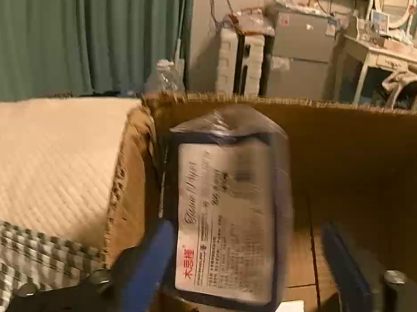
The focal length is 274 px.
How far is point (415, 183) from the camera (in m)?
0.247
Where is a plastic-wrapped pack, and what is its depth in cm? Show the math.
Position in the image: (227, 204)
Endpoints: (166, 204), (292, 211)
Size in pixels = √((292 − 166)² + (211 − 204)²) = 126 px
True size ≈ 8.0 cm
Distance = focal length × true size / size in pixels = 274 × 8.0 / 126 = 17.4 cm
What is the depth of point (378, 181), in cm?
27.8
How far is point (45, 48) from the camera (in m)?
1.283
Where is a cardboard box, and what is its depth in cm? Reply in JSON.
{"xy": [368, 160], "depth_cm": 24.3}
